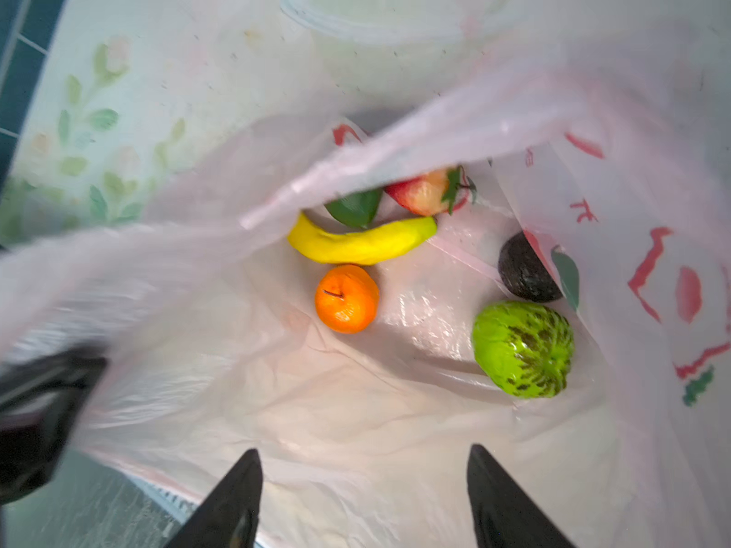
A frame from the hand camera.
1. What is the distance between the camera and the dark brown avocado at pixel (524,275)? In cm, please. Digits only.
25.9
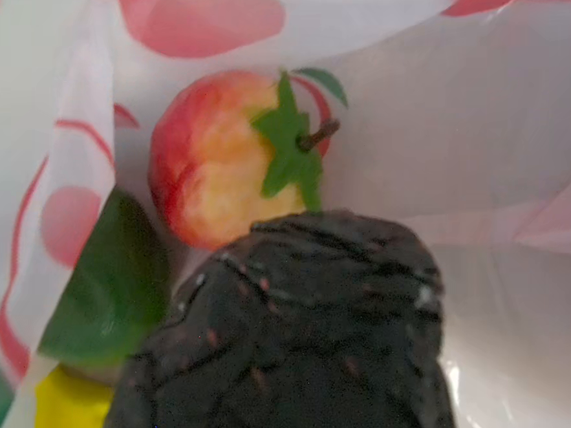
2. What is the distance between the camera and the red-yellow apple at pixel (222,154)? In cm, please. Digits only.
13.6
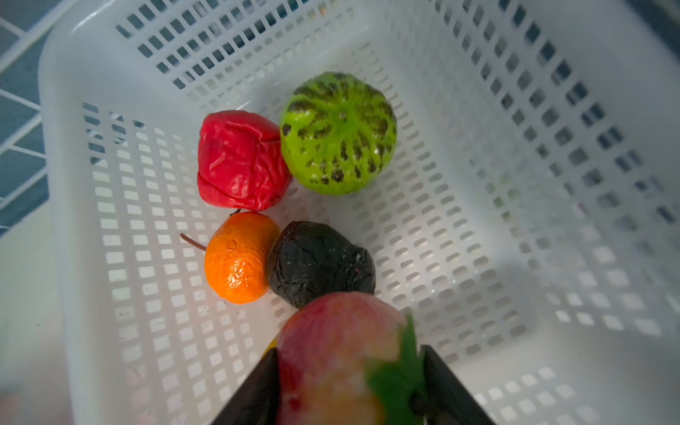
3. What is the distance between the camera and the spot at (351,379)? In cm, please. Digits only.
7.1
